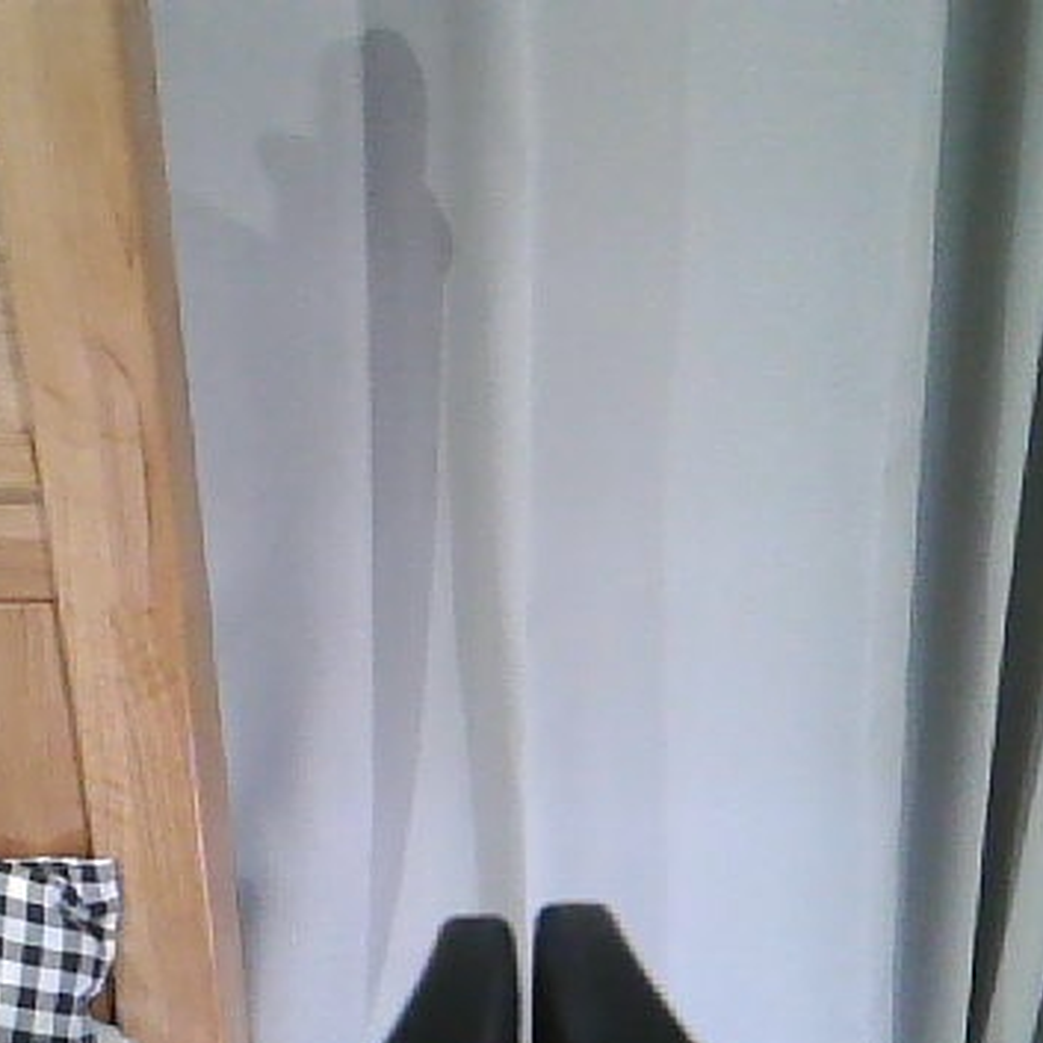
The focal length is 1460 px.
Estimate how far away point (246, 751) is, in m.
0.871
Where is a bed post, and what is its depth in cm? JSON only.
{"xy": [66, 66], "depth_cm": 62.5}
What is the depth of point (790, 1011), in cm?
91.1
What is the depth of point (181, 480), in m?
0.725
